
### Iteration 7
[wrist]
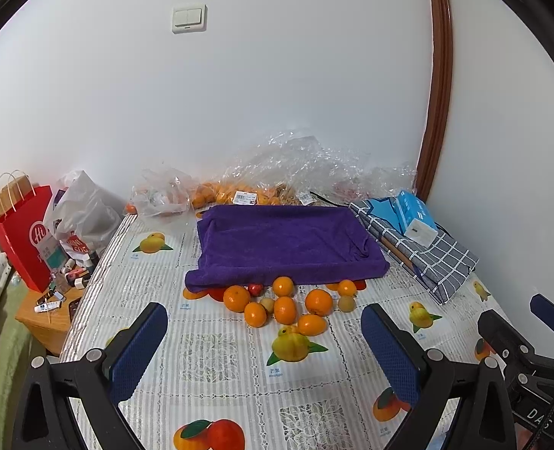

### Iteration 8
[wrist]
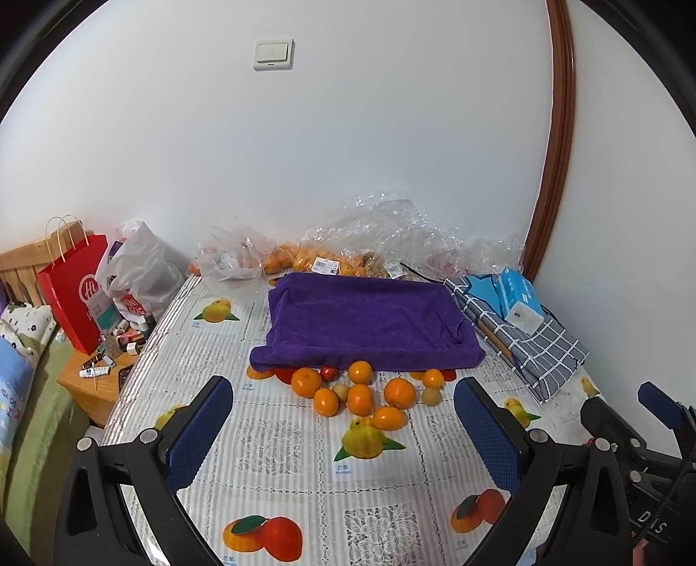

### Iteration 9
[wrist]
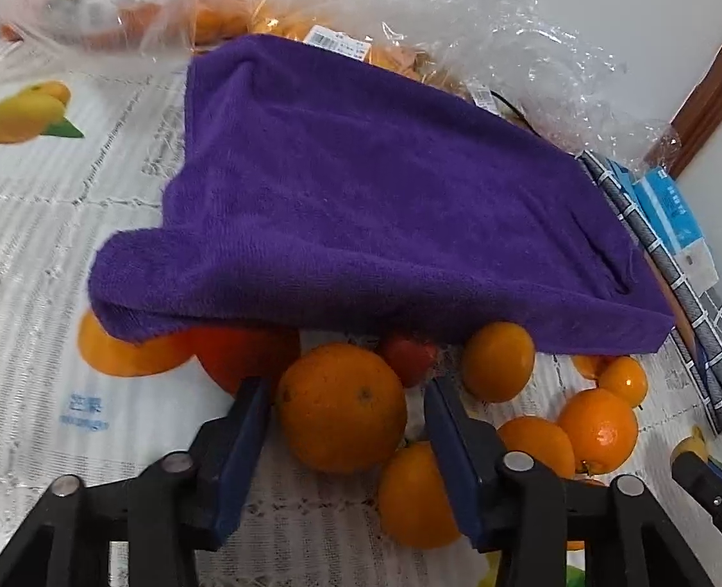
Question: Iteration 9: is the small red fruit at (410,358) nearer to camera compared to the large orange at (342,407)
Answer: no

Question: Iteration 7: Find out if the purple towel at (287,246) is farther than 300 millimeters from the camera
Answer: yes

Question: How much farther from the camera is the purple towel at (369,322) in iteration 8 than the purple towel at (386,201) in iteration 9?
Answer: 268 millimeters

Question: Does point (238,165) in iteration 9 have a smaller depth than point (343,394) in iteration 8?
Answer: yes

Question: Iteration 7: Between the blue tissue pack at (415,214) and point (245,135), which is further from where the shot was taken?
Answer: point (245,135)

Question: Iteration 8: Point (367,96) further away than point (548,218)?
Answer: no

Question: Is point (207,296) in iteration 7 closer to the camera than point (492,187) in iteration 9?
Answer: no

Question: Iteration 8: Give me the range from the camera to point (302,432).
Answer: roughly 301 millimeters

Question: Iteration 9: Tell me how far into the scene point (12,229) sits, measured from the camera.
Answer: roughly 117 millimeters

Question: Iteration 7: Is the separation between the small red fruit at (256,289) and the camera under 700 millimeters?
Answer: yes

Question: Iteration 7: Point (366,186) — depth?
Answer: roughly 692 millimeters

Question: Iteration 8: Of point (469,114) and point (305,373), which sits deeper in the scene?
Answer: point (469,114)

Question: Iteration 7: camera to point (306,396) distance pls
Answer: roughly 231 millimeters

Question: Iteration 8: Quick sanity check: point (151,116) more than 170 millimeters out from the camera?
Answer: yes

